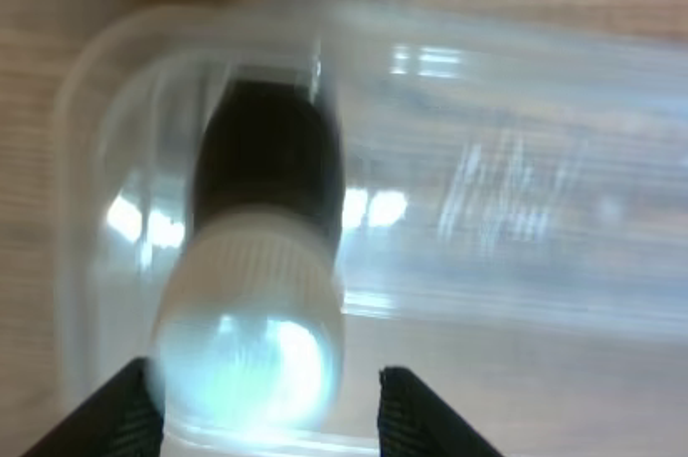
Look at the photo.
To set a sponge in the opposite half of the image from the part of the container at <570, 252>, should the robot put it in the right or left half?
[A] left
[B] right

[A] left

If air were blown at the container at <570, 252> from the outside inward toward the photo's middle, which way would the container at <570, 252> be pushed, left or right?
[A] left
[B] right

[A] left

